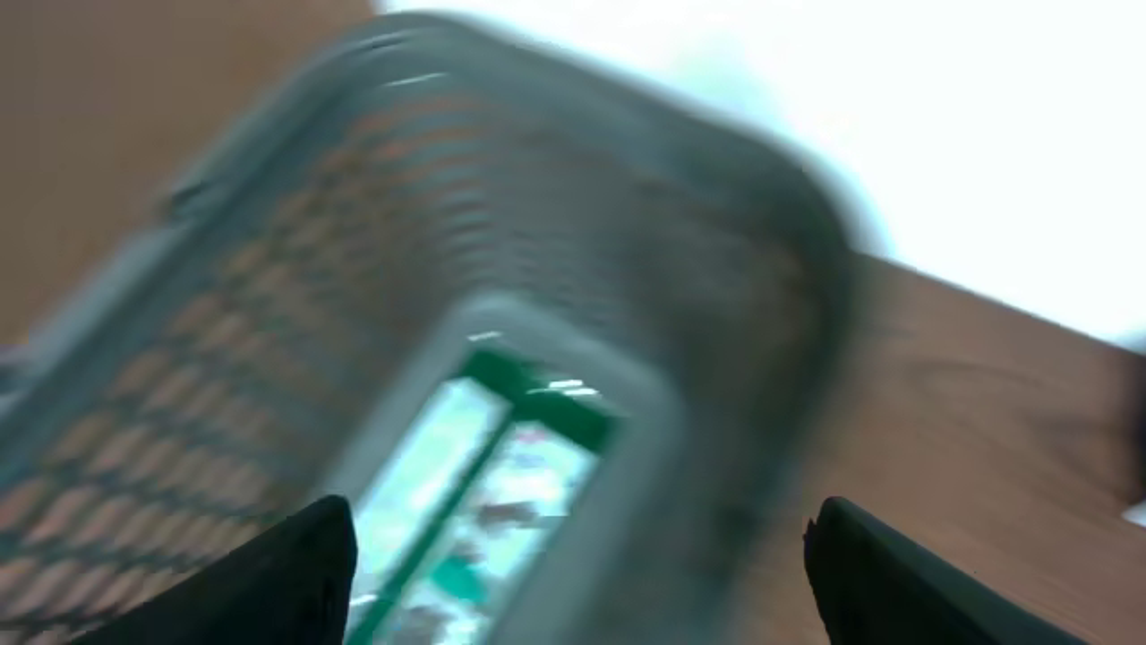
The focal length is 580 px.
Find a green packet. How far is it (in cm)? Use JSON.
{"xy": [468, 504], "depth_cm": 43.7}
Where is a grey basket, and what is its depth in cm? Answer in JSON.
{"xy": [452, 171], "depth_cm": 38.9}
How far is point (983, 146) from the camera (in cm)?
41.6
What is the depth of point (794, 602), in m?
0.44
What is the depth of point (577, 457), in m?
0.45
